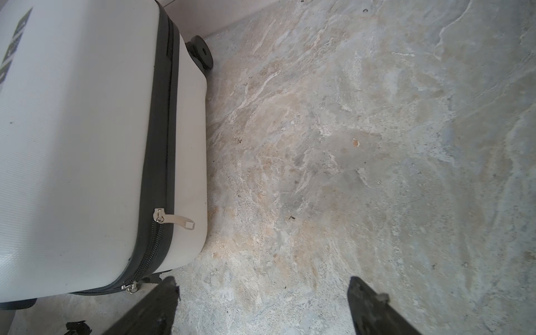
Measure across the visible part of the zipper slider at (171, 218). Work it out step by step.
True size ~ 4.5 cm
Edges: (153, 214), (194, 223)
Apparent size = sqrt((194 - 153)**2 + (223 - 214)**2) = 42 px
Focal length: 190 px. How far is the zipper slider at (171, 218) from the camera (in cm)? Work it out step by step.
Depth = focal length * true size / apparent size = 190 * 4.5 / 42 = 20.4 cm
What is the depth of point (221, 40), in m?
0.421
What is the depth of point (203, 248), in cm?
29.0
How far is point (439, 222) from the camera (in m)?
0.184
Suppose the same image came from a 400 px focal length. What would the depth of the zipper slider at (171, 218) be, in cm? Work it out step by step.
Depth = focal length * true size / apparent size = 400 * 4.5 / 42 = 42.9 cm
